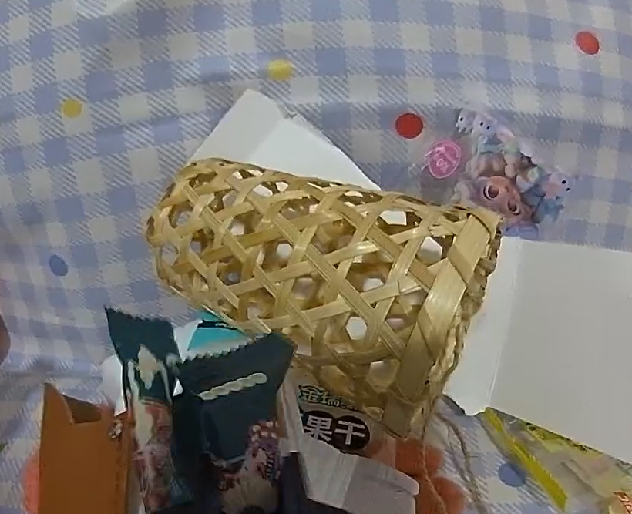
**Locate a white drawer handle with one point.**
Not in this picture.

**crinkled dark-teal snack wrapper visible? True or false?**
True.

